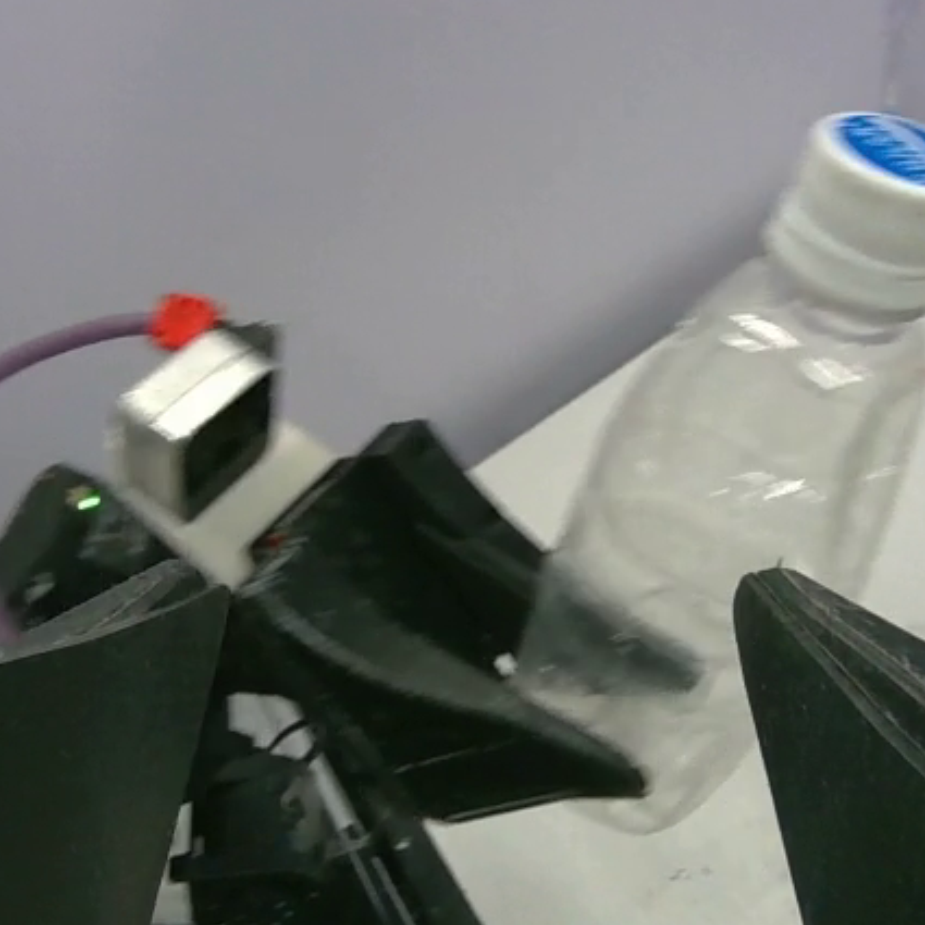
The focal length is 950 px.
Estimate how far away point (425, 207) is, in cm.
68.8
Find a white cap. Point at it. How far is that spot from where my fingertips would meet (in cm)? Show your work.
Where the fingertips would meet: at (474, 583), depth ~ 14.9 cm
White cap: at (882, 205), depth ~ 14.4 cm
Ahead = object depth - fingertip depth = 14.4 - 14.9 = -0.5 cm
Right of the fingertips ~ 6.3 cm
Down from the fingertips ~ -5.8 cm
Total distance = sqrt(ahead**2 + right**2 + down**2) = sqrt((-0.5)**2 + 6.3**2 + (-5.8)**2) = 8.6 cm
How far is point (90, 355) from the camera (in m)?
0.62
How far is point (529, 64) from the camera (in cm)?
66.9
